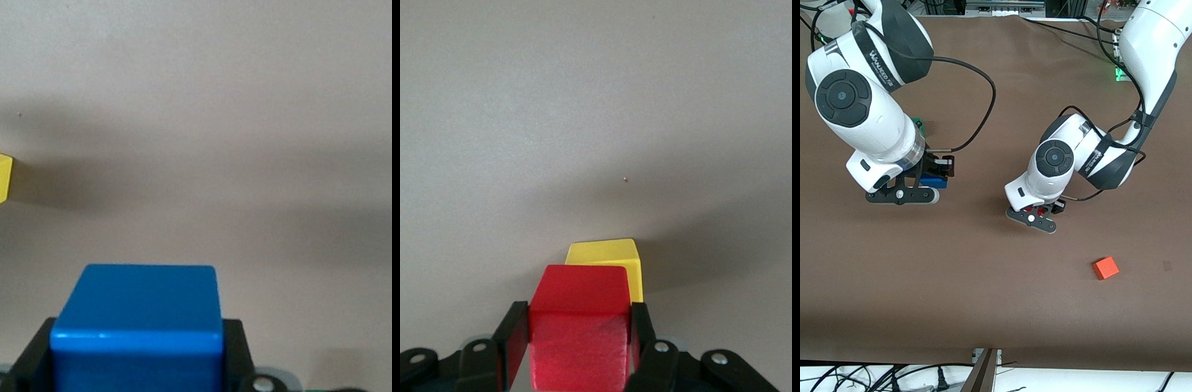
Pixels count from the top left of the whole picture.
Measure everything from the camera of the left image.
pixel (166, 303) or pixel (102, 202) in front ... Pixel (166, 303).
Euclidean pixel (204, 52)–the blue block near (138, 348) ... 14 inches.
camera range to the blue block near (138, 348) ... 5 inches.
